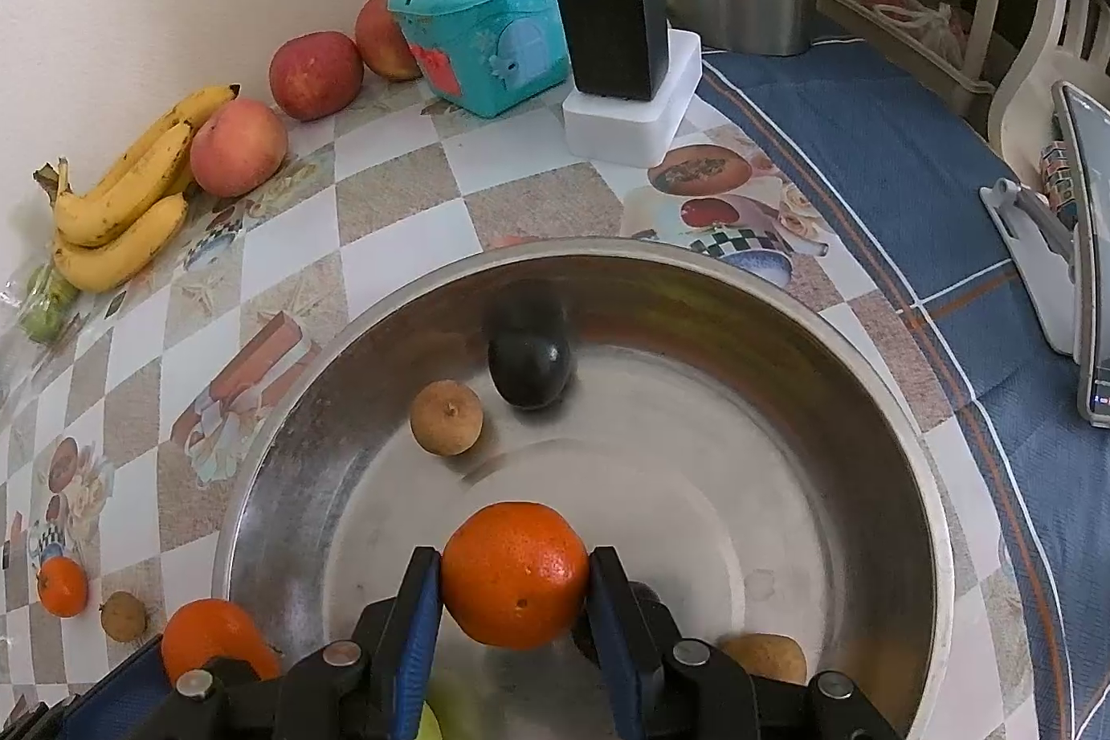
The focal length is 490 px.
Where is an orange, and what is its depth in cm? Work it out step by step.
Position in the image: (513, 566)
Edge pixels: (441, 575), (587, 575)
Span in the image = 587 - 441 = 146 px
True span ≈ 3.4 cm
Depth = focal length · true span / span in the image = 490 · 3.4 / 146 = 11.4 cm
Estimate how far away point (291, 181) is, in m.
0.27
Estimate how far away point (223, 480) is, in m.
0.20
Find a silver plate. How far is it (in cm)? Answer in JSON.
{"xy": [723, 439], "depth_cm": 15.3}
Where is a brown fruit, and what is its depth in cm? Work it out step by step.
Position in the image: (446, 417)
Edge pixels: (446, 380), (446, 455)
Span in the image = 455 - 380 = 75 px
True span ≈ 2.5 cm
Depth = focal length · true span / span in the image = 490 · 2.5 / 75 = 16.3 cm
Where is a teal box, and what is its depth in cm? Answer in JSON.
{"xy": [482, 29], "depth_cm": 18.8}
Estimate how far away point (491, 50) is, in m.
0.20
